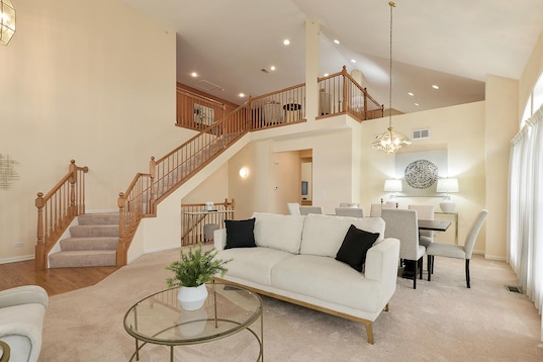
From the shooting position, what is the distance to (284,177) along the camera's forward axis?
835cm

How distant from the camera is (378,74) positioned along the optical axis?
764 cm

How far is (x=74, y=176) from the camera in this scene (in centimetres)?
508

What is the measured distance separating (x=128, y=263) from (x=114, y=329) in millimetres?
2356

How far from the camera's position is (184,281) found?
1864mm

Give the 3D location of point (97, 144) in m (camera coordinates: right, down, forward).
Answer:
(-3.62, -0.75, 5.69)

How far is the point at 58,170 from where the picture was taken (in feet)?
16.8

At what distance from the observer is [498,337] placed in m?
2.22

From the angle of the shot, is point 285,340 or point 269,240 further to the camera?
point 269,240

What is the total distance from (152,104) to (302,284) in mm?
5909

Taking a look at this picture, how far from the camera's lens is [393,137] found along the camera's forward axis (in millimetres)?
4727

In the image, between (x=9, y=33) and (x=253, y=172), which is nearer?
(x=9, y=33)

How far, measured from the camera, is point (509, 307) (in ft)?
9.15

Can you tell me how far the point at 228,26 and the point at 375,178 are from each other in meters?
5.18

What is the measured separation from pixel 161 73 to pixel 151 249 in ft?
14.0

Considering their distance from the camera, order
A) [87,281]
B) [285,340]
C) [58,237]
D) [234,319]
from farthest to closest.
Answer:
[58,237]
[87,281]
[285,340]
[234,319]

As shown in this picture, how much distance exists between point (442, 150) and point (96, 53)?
24.3 ft

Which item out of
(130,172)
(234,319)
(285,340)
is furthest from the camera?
(130,172)

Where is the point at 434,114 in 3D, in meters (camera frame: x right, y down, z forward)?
(3.40, -1.37, 5.77)

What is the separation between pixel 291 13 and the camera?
6.58 m

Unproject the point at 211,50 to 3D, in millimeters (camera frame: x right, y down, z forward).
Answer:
(-1690, -3683, 7856)

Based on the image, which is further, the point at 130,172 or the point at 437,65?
the point at 130,172

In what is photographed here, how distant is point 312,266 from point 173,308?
1.27 metres
